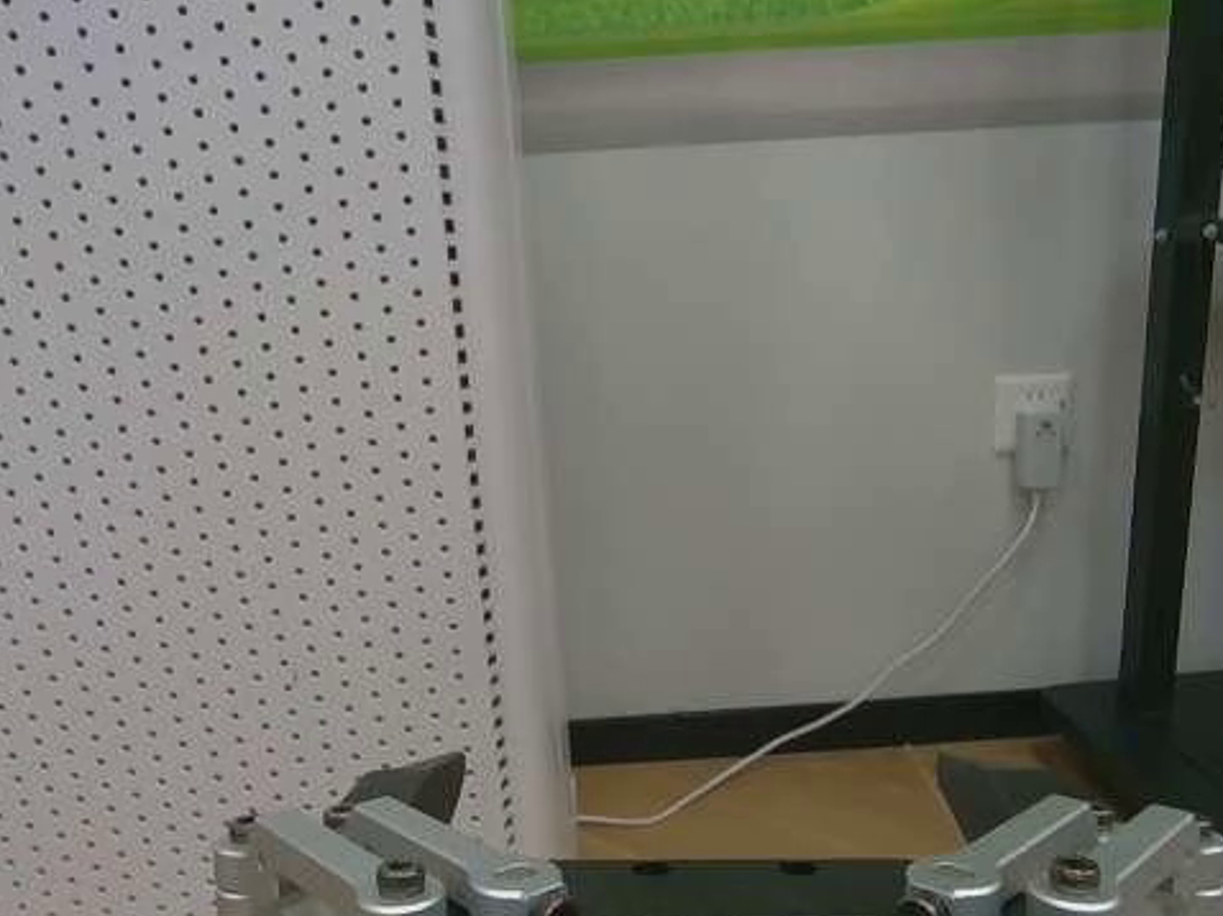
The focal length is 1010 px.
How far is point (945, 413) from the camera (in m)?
1.09
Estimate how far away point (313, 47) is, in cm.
50.5
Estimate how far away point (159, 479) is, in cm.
55.9
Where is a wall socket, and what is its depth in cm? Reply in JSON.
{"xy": [1019, 392], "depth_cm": 108.5}
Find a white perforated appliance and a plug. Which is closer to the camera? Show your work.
White perforated appliance: at (190, 507), depth ~ 56.4 cm
Plug: at (1037, 456), depth ~ 107.8 cm
Comparison: 56.4 < 107.8
Closer to the camera: white perforated appliance
